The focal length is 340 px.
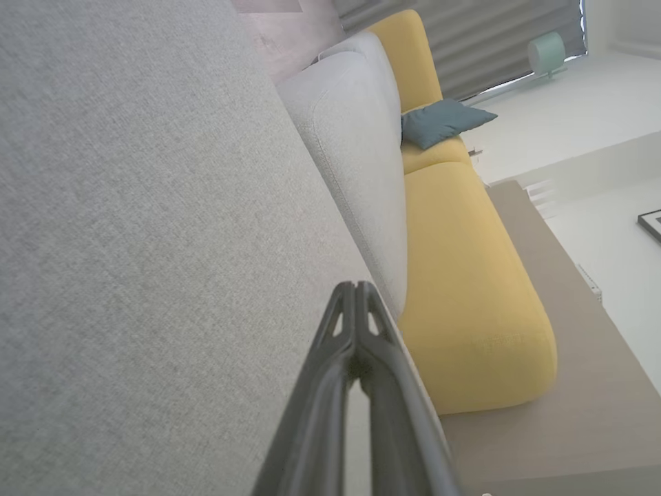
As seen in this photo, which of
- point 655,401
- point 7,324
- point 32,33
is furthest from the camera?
point 655,401

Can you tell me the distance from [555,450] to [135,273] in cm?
101.7

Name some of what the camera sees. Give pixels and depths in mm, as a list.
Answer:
- teal pillow (442, 120): 1859 mm

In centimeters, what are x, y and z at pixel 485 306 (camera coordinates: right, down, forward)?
(39.4, 14.9, 82.2)

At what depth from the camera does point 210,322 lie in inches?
7.77

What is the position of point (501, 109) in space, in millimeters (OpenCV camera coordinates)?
(1472, -1198, 2832)

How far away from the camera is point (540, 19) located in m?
2.997

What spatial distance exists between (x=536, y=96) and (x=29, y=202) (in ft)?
11.300

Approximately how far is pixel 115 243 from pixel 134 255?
1.0 centimetres

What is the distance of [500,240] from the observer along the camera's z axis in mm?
1067

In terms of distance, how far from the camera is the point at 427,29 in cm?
320.1

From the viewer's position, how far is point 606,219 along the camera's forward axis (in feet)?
5.484

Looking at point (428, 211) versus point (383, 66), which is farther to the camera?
point (383, 66)

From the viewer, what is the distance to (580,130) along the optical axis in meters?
1.955

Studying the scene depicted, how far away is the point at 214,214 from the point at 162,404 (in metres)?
0.116

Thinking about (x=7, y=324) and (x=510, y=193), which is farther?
(x=510, y=193)

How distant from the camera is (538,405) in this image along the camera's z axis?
867mm

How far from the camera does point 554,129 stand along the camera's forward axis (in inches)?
83.75
